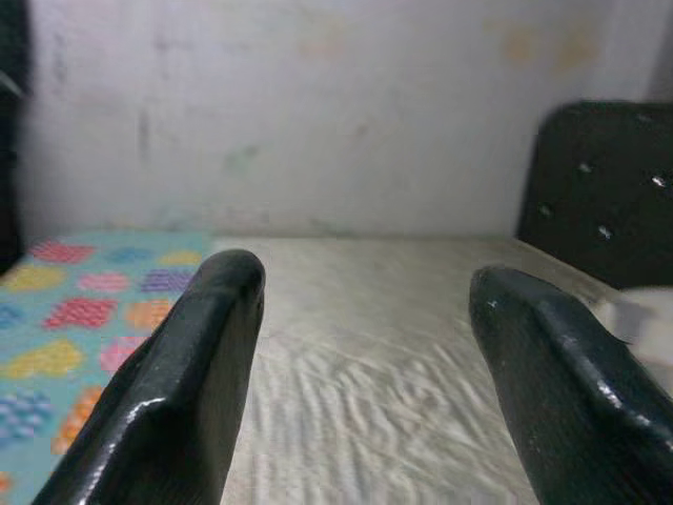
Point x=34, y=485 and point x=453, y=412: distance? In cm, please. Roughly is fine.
62
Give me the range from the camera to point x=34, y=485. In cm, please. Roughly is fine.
55
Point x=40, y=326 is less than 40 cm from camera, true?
Nope.
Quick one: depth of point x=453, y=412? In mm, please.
735
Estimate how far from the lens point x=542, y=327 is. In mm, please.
72
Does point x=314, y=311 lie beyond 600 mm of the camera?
Yep.
